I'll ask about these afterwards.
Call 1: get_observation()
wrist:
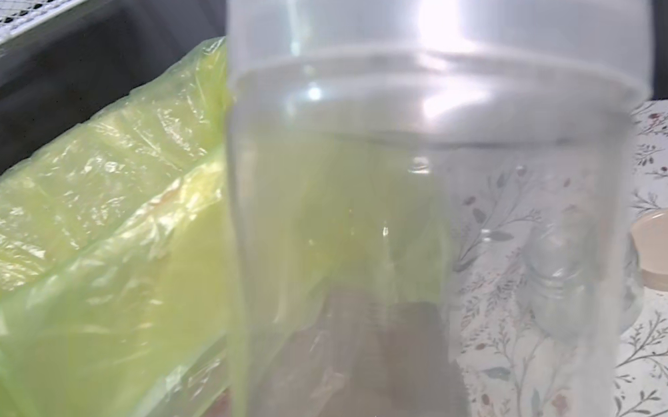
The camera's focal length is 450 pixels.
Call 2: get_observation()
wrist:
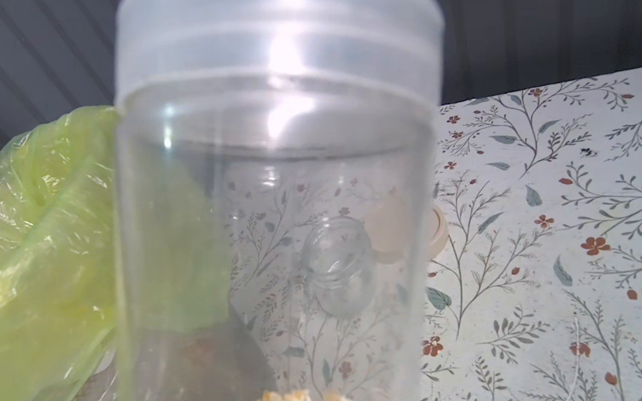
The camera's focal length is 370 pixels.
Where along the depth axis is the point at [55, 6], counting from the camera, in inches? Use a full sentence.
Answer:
Judging by eye, the point at [55, 6] is 20.2 in from the camera.
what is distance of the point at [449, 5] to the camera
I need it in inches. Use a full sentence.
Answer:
The camera sees the point at [449, 5] at a depth of 22.3 in.
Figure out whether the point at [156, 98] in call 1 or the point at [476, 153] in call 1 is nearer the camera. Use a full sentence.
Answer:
The nearer to the camera, of the point at [476, 153] in call 1 and the point at [156, 98] in call 1, is the point at [476, 153] in call 1.
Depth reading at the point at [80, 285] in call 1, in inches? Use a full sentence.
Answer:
The point at [80, 285] in call 1 sits 5.3 in from the camera.
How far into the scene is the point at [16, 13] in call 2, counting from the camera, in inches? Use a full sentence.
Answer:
The distance between the lens and the point at [16, 13] in call 2 is 18.4 in.
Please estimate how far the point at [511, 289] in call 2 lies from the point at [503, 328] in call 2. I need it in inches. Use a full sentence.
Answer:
The straight-line distance between the point at [511, 289] in call 2 and the point at [503, 328] in call 2 is 1.5 in.
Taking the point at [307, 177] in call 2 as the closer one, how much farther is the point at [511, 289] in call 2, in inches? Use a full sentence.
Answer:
The range offset of the point at [511, 289] in call 2 beyond the point at [307, 177] in call 2 is 12.2 in.
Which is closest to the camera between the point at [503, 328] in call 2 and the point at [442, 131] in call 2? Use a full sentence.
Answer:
Of the point at [503, 328] in call 2 and the point at [442, 131] in call 2, nearest the camera position is the point at [503, 328] in call 2.
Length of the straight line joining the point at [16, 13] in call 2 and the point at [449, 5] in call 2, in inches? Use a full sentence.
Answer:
The distance from the point at [16, 13] in call 2 to the point at [449, 5] in call 2 is 23.3 in.
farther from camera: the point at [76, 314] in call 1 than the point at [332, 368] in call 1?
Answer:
yep
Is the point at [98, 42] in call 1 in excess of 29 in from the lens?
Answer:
nope
